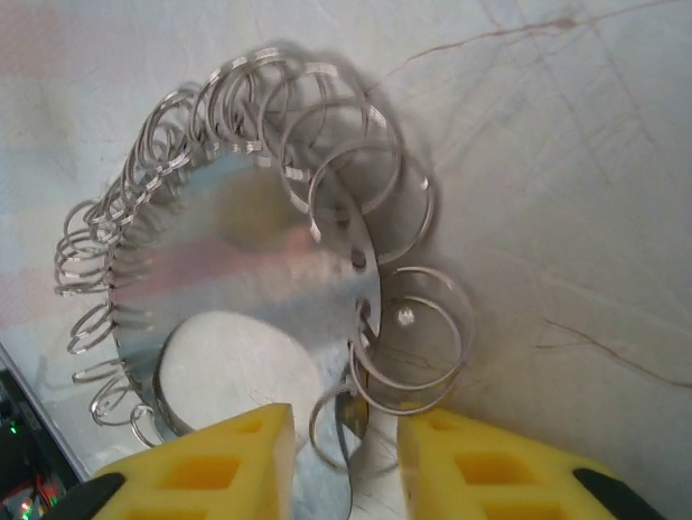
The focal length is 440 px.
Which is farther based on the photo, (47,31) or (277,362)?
(47,31)

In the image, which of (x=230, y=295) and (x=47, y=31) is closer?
(x=230, y=295)

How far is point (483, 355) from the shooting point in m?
0.08

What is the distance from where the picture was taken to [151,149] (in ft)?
0.47

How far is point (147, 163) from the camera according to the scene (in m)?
0.15

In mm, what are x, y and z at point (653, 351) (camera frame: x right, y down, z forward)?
(44, 13, 63)

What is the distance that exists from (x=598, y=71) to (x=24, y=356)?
0.46m

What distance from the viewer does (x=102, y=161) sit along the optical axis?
176 mm

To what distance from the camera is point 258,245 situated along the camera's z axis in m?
0.12

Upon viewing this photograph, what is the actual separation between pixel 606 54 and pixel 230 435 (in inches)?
3.21

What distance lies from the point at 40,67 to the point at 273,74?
6.52 inches

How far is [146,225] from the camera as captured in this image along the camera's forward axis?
0.16 m

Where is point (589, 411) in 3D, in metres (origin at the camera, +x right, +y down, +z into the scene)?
(0.039, 0.024, 0.070)

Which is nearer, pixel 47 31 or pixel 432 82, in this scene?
pixel 432 82

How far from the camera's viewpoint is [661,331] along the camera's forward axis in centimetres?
6.2

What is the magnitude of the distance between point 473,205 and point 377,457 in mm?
65

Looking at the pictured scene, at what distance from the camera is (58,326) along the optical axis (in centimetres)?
27.5

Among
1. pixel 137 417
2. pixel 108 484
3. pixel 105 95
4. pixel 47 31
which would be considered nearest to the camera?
pixel 108 484

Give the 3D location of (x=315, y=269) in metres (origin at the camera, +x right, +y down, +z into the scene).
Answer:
(-0.007, 0.002, 0.103)

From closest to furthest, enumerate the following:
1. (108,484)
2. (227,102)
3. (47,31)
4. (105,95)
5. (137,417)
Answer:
(108,484) < (227,102) < (105,95) < (47,31) < (137,417)

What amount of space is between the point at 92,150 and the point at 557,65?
18.0cm

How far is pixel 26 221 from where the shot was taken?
0.27 meters

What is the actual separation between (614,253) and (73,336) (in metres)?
0.28
